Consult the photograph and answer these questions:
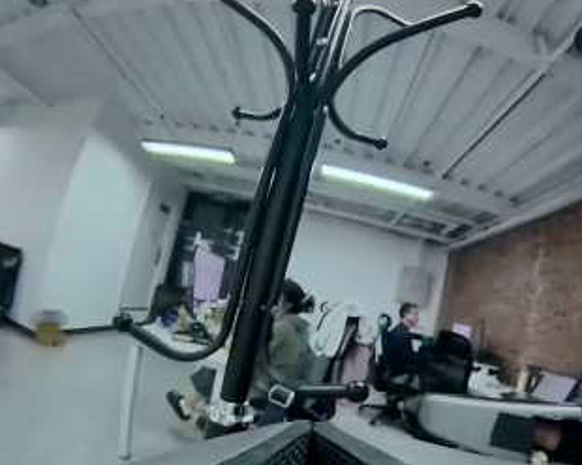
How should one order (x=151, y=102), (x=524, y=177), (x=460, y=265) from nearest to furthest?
1. (x=524, y=177)
2. (x=151, y=102)
3. (x=460, y=265)

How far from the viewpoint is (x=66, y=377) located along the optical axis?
6.092 feet

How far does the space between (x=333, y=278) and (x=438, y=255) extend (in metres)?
1.749

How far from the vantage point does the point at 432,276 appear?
13.579ft

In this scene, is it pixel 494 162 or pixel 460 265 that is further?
pixel 460 265

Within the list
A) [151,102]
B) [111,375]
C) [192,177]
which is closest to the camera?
[111,375]

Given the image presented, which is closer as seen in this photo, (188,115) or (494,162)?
(494,162)

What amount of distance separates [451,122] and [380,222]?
2.129 meters

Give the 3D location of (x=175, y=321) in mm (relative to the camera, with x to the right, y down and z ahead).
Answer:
(-671, 496, 1514)

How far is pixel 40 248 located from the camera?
8.357 feet

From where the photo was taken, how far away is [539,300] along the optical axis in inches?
82.98

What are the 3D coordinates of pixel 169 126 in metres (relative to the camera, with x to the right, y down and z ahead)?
(-1.587, -1.436, 3.614)

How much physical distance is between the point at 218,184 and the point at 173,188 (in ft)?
2.736

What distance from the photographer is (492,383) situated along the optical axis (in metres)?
1.876

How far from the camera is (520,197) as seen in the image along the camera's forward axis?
9.585 ft

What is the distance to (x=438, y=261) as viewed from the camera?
4191 millimetres

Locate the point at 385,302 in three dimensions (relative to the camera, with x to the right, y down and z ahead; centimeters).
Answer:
(145.5, 105.3, 409.6)

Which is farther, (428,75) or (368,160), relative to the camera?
(368,160)

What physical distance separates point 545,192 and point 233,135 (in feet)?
12.314

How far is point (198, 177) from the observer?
188.04 inches

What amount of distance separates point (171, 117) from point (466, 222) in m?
4.171

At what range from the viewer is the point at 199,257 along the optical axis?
5.775 ft

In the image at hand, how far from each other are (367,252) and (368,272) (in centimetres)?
32.6
